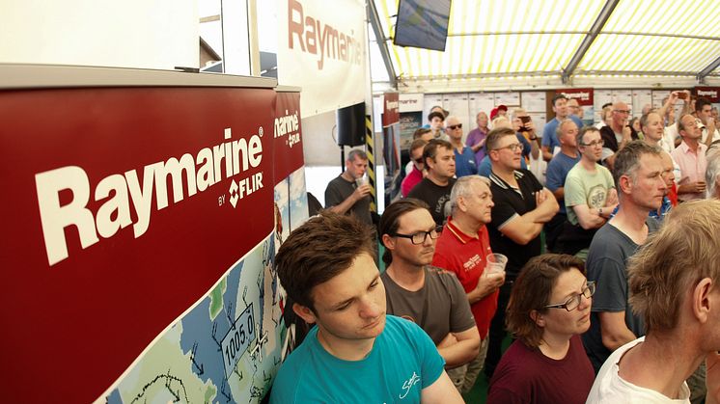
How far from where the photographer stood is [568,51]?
1193 centimetres

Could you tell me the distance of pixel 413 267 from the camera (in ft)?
7.64

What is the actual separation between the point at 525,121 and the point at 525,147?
1.87 ft

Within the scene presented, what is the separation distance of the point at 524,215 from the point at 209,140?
2.90m

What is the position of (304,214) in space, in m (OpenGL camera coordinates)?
(-0.23, -0.05, -2.27)

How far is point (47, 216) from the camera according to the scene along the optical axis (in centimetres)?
58

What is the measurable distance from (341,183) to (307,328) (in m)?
2.86

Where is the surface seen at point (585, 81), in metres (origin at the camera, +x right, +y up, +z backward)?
(5.39, 2.89, -12.91)

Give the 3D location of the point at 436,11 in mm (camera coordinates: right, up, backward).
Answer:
(889, 2214, -6250)

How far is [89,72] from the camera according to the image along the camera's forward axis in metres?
0.65

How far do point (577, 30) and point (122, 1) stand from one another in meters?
11.1

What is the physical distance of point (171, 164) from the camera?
870 millimetres

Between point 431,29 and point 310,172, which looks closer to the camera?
point 431,29

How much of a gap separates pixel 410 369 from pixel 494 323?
236cm

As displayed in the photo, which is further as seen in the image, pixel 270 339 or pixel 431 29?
pixel 431 29

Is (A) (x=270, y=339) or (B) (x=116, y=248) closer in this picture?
(B) (x=116, y=248)

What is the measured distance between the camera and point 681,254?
135cm

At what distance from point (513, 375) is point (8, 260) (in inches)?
67.1

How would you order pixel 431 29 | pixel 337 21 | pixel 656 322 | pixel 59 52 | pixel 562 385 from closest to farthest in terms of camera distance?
pixel 59 52 → pixel 656 322 → pixel 562 385 → pixel 337 21 → pixel 431 29

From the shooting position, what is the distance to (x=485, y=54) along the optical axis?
1205 centimetres

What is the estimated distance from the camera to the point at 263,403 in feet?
4.94

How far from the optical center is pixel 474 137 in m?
8.82

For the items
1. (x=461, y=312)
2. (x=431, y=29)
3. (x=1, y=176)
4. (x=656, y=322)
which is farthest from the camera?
(x=431, y=29)
